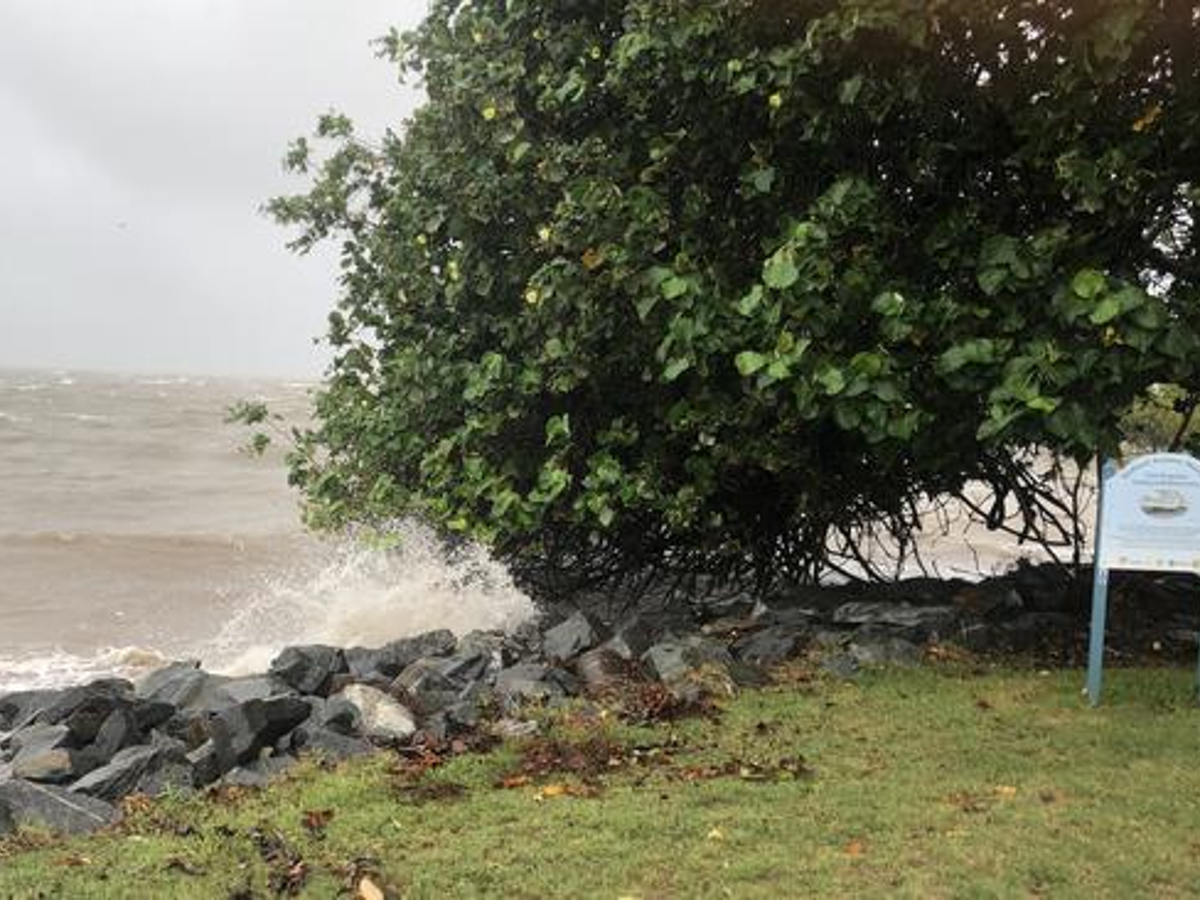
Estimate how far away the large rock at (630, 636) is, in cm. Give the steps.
Endpoints: (649, 619), (618, 655)
Real size ≈ 32.4 cm
Size in the image = √((649 − 618)² + (655 − 619)²) = 48 px
Focal length ≈ 1280 px
Distance = focal length × real size ÷ size in the image = 1280 × 32.4 ÷ 48 = 864.0 cm
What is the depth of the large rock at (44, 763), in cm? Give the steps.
Endpoints: (10, 769), (76, 763)
Real size ≈ 35.2 cm
Size in the image = √((76 − 10)² + (769 − 763)²) = 66 px
Distance = focal length × real size ÷ size in the image = 1280 × 35.2 ÷ 66 = 682.7 cm
